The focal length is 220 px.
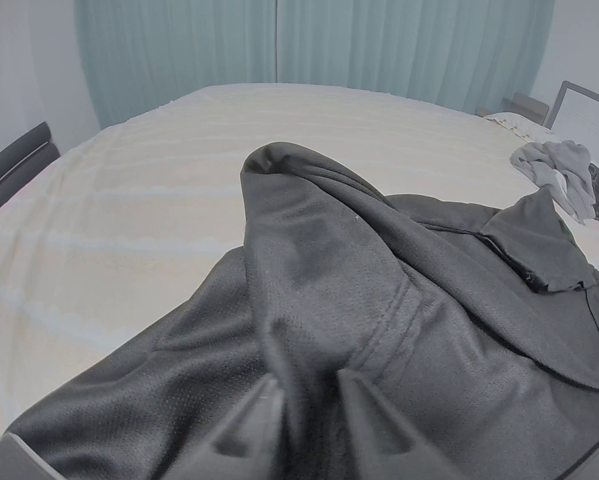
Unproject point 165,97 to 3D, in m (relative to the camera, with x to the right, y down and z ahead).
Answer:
(-0.956, -1.024, 1.297)

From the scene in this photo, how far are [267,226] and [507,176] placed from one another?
42.8cm

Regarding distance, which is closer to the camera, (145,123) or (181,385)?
(181,385)

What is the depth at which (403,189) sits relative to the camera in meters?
0.213

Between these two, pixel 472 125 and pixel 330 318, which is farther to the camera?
pixel 472 125

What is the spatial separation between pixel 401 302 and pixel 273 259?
0.084 metres

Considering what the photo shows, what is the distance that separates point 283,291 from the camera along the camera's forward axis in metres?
0.123

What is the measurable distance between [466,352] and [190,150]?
360 mm

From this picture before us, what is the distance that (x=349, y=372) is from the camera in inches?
3.82

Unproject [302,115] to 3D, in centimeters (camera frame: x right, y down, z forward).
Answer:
(0.2, -25.0, 41.5)

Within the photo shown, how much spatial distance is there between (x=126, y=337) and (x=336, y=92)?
3.012 feet

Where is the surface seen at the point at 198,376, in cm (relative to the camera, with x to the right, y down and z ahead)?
(-5.4, 7.0, 9.6)

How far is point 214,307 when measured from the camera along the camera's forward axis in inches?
4.97

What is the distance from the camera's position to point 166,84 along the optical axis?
1.232 m

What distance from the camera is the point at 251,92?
0.693 metres

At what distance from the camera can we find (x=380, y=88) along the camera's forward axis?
1.134 metres

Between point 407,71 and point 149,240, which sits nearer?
point 149,240

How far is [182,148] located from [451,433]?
1.340ft

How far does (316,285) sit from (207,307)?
68 millimetres

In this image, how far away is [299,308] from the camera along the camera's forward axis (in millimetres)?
116

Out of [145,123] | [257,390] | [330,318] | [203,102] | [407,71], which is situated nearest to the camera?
[257,390]

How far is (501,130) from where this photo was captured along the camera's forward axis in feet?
2.324

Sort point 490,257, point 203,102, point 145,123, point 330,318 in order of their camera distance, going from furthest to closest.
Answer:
point 203,102 > point 145,123 > point 490,257 > point 330,318
